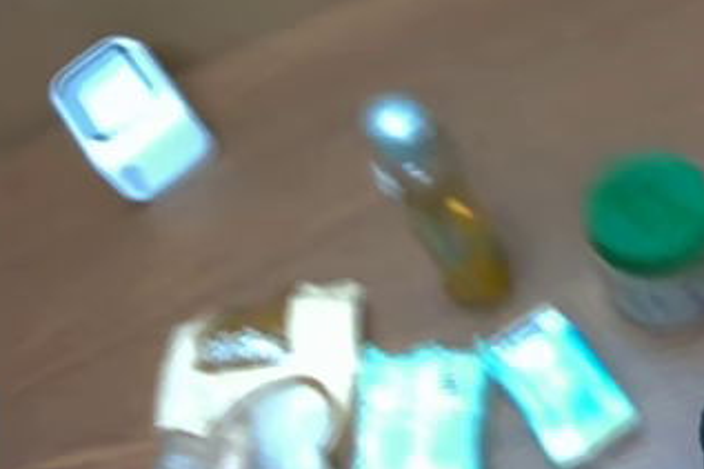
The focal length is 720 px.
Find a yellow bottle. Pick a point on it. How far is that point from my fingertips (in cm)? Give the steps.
Where the fingertips would meet: at (358, 406), depth: about 9.5 cm
Yellow bottle: at (418, 167), depth: about 37.3 cm
Ahead = object depth - fingertip depth = 37.3 - 9.5 = 27.8 cm
Right of the fingertips: about 3.0 cm
Down from the fingertips: about -2.1 cm
Total distance = sqrt(ahead^2 + right^2 + down^2) = sqrt(27.8^2 + 3.0^2 + (-2.1)^2) = 28.0 cm
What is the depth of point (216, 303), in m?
0.55
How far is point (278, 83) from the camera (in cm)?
67.7
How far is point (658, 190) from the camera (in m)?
0.37
